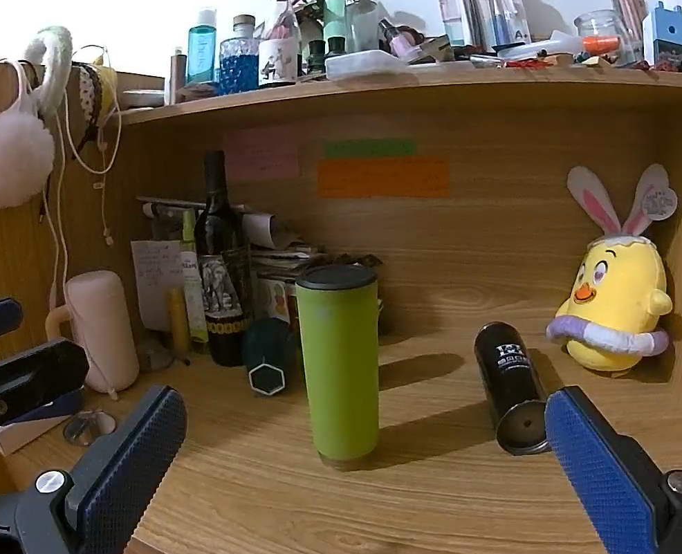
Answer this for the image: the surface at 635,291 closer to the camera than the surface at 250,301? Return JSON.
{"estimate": true}
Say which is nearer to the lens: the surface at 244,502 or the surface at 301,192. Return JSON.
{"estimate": "surface at 244,502"}
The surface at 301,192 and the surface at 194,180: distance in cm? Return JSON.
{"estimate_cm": 21.5}
